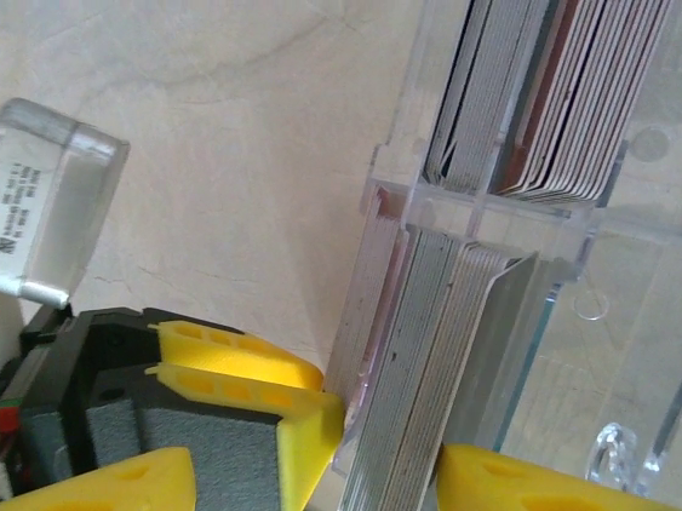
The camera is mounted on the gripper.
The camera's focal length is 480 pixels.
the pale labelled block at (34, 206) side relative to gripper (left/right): left
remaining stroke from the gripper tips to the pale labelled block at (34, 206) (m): 0.032
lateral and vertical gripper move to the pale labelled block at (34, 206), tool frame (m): left by 0.060, then up by 0.044
